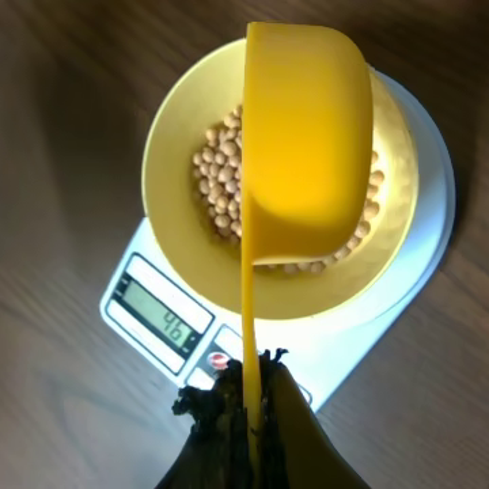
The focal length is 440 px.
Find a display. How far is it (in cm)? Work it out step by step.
Location: (160, 318)
Edges: (127, 290), (186, 339)
Apparent span = √((186 - 127)² + (339 - 290)²) = 77 px
True span ≈ 5.1 cm
Distance from the camera = focal length × true span / apparent span = 440 × 5.1 / 77 = 29.1 cm
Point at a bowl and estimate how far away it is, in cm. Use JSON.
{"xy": [296, 296], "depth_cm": 20.2}
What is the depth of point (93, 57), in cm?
29.6
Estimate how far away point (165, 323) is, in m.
0.283
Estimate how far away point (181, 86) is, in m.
0.191
